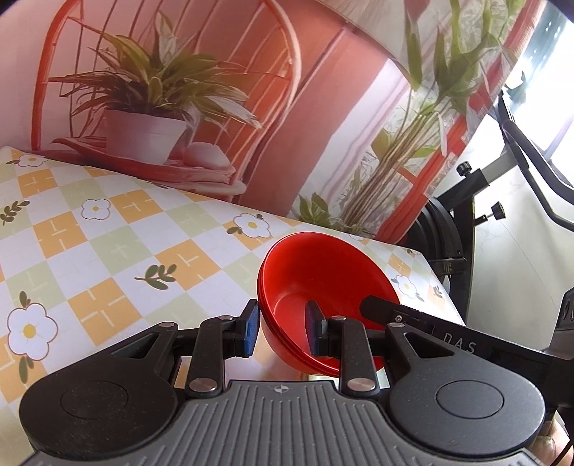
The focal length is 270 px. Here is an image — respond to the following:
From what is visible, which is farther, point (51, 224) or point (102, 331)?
point (51, 224)

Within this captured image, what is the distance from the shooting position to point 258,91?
1.246ft

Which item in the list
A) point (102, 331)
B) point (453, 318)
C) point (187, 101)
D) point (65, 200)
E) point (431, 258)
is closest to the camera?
point (102, 331)

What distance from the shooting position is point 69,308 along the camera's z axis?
7.50 inches

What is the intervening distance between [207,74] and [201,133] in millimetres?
112

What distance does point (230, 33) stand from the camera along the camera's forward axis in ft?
0.94

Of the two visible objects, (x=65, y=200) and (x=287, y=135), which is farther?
(x=287, y=135)

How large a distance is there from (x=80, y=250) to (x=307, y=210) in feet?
1.59

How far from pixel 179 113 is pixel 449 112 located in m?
0.59

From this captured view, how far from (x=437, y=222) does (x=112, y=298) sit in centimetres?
87.9

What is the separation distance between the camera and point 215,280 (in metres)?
0.30

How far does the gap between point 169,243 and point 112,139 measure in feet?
0.77

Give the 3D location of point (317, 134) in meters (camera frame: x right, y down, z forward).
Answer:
(0.069, -0.205, 0.482)

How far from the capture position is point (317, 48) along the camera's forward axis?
0.34m

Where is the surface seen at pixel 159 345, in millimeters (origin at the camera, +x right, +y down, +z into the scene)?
(-41, 34, 78)

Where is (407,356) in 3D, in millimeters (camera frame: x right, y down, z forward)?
(38, 35, 70)

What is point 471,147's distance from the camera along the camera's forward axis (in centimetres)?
89.1

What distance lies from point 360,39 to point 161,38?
0.30m

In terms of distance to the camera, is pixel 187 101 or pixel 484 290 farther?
pixel 484 290

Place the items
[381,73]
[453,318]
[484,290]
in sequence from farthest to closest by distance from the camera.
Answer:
1. [484,290]
2. [453,318]
3. [381,73]

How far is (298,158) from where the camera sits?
51.6 cm

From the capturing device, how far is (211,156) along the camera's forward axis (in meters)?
0.46

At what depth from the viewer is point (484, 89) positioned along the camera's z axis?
454 mm
